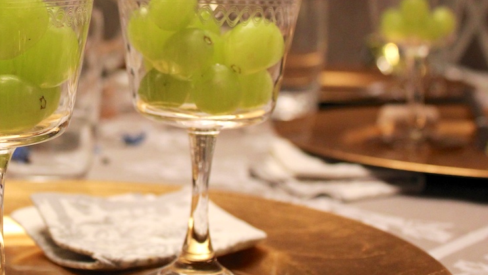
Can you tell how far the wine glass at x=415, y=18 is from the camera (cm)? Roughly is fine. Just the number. 86
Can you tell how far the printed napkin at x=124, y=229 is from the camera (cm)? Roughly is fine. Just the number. 64
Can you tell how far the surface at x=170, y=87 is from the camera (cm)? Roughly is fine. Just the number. 59
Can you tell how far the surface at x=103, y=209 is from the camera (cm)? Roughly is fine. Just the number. 66
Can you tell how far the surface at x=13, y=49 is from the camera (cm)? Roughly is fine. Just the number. 54
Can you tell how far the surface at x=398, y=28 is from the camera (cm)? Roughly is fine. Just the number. 86
